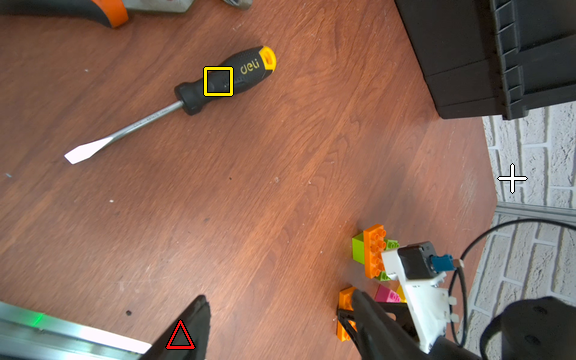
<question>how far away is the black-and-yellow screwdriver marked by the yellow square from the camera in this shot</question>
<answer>Approx. 156 millimetres.</answer>
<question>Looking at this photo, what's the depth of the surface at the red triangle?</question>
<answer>Approx. 66 millimetres.</answer>
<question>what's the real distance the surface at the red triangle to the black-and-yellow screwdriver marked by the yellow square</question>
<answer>Approx. 151 millimetres.</answer>
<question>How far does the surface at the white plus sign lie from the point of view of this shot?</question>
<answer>Approx. 671 millimetres.</answer>
